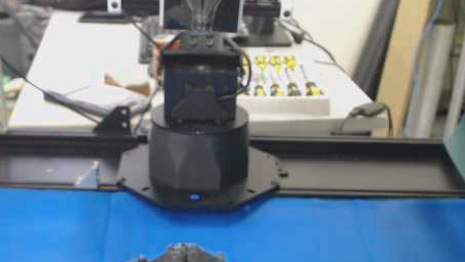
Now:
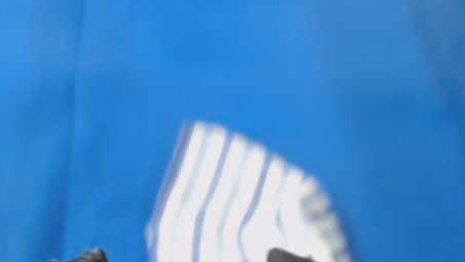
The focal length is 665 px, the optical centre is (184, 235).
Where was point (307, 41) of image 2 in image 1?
[285, 261]
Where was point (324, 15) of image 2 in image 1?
[298, 244]
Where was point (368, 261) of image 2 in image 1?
out of view
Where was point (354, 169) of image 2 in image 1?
out of view
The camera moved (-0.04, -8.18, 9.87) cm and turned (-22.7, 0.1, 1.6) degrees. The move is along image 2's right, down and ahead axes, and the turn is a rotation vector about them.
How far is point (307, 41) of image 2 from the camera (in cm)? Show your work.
Match in image 1: (285, 261)
Lens distortion: small
With the camera's turn undone = (285, 261) rotated by (22.7, -0.1, -1.6) degrees = (287, -16)
Parallax in y = -16 - 41 = -57 px
Pixels from centre = -16 - 235 = -251 px
Depth = (focal length * move down - pixels from centre * move ahead) / parallax = (665 * (-8.18) - (-251) * 9.87) / (-57) = (-5439.7 - (-2477.37)) / (-57) = -2962.33 / (-57) = 52.0 cm
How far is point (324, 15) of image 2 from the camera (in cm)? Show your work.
Match in image 1: (298, 244)
Lens distortion: small
With the camera's turn undone = (298, 244) rotated by (22.7, -0.1, -1.6) degrees = (302, -36)
Parallax in y = -36 - 15 = -51 px
Pixels from centre = -36 - 235 = -271 px
Depth = (focal length * move down - pixels from centre * move ahead) / parallax = (665 * (-8.18) - (-271) * 9.87) / (-51) = (-5439.7 - (-2674.77)) / (-51) = -2764.93 / (-51) = 54.2 cm
